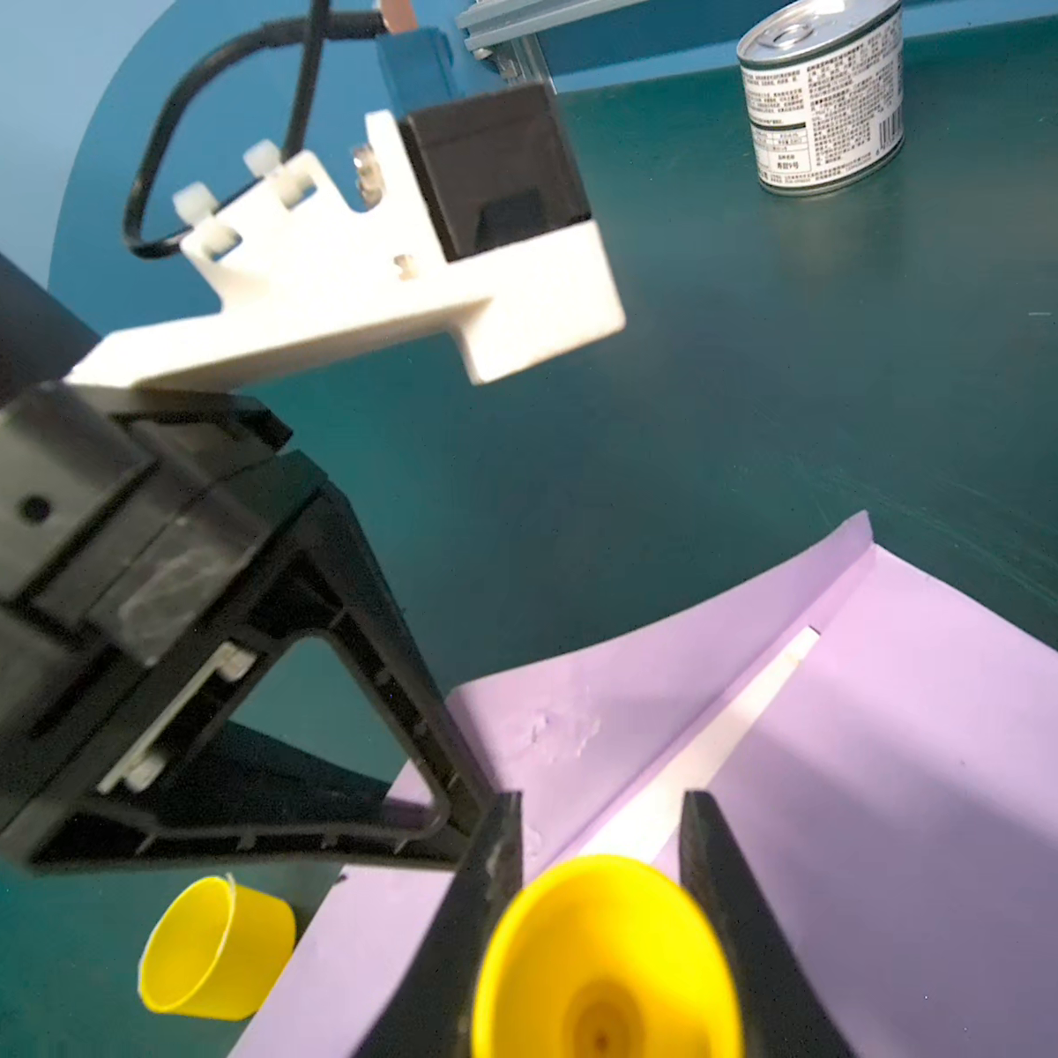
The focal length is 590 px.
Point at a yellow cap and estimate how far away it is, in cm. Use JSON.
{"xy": [221, 942], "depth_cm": 15.0}
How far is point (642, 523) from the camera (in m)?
0.217
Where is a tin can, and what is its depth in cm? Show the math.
Location: (821, 56)
Edge pixels: (746, 98), (902, 96)
Size in pixels = sqrt((902 - 746)^2 + (98 - 96)^2) = 156 px
Physical size ≈ 7.5 cm
Distance = focal length * physical size / size in pixels = 590 * 7.5 / 156 = 28.4 cm
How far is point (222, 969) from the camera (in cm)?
14.9
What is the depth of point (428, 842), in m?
0.129
